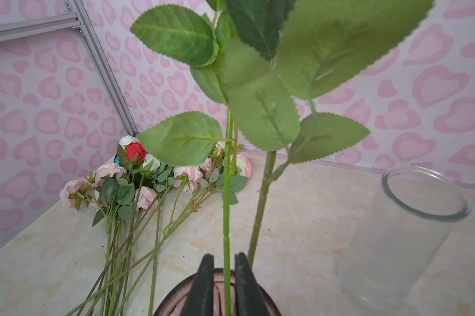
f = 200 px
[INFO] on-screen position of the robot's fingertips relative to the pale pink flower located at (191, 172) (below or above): below
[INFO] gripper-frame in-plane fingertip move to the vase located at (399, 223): 17.7 cm right; 6.3 cm down
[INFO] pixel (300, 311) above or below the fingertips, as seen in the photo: below
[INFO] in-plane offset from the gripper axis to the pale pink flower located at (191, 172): 7.0 cm left; 17.9 cm down
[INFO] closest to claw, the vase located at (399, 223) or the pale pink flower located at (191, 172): vase
